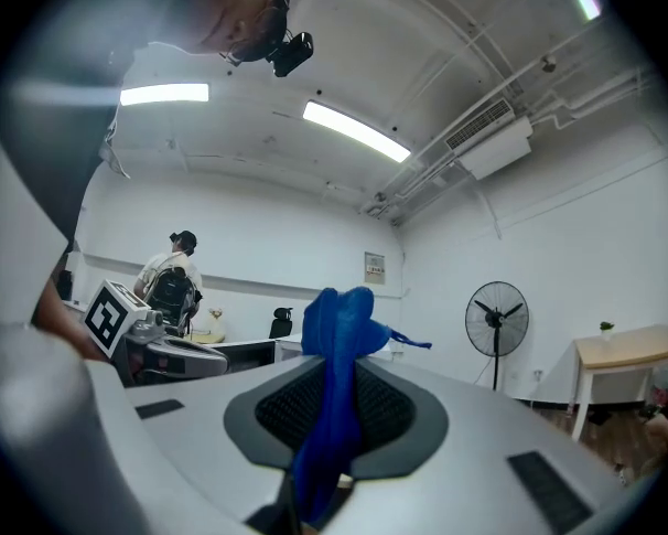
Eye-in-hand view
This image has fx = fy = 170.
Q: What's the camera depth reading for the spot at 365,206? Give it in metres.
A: 2.93 m
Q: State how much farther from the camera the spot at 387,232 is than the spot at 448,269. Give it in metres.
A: 1.01 m
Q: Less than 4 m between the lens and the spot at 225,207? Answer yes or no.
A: yes
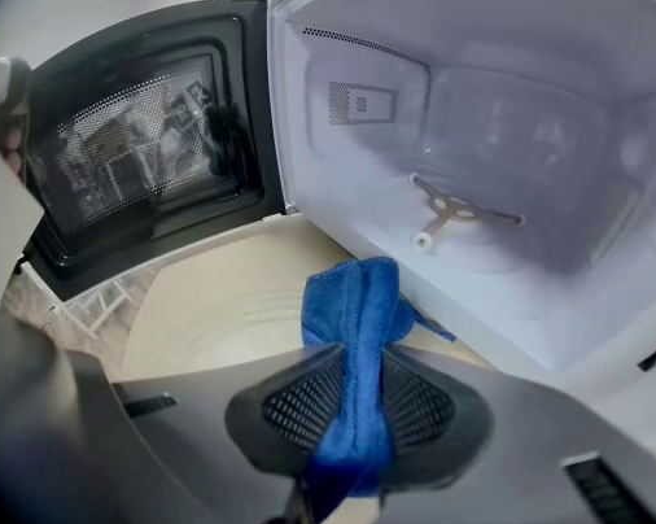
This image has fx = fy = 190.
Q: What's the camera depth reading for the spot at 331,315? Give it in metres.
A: 0.12 m
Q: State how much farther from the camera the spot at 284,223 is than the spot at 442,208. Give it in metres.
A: 0.06 m
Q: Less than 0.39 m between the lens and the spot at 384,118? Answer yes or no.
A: yes
